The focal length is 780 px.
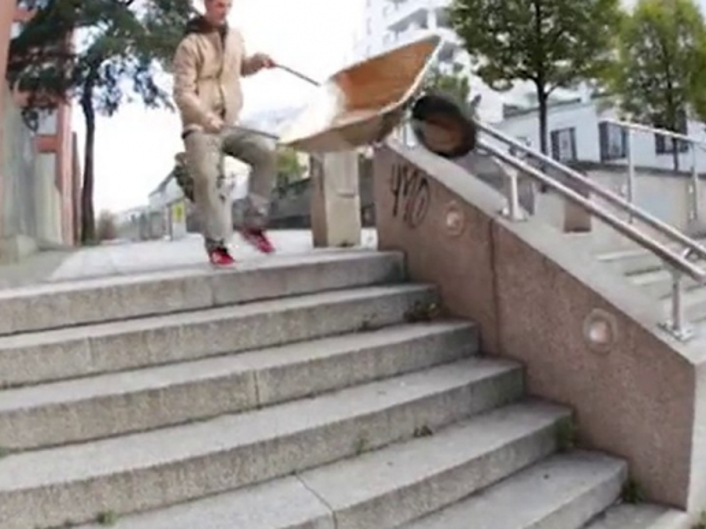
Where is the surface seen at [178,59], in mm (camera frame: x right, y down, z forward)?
(-988, -1164, 4427)

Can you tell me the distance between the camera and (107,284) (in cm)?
390

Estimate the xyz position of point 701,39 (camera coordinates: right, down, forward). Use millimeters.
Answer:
(8479, -5491, 18766)

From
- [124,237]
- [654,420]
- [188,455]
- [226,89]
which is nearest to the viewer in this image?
[188,455]

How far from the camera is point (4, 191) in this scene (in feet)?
34.6

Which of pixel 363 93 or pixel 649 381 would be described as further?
pixel 363 93

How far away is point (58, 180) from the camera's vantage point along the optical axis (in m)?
24.3

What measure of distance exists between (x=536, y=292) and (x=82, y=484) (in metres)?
2.43

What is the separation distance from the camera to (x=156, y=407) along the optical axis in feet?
10.6

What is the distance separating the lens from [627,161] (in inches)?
297

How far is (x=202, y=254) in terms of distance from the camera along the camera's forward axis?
6644 mm

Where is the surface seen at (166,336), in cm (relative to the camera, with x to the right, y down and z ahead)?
(-87, 33, 362)

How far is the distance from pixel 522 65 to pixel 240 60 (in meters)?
11.5

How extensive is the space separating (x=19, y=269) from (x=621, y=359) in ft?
16.5

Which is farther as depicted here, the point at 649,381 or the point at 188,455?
the point at 649,381

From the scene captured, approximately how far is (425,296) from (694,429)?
5.39ft

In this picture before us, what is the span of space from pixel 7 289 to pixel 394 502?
2.45 metres

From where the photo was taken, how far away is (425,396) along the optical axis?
363 cm

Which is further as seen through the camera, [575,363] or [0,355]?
[575,363]

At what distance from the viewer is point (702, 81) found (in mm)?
18610

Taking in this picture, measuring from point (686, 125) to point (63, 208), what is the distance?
19174mm

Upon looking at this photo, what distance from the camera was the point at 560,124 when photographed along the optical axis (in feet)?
95.2

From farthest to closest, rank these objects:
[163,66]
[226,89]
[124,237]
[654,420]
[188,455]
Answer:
[124,237]
[163,66]
[226,89]
[654,420]
[188,455]
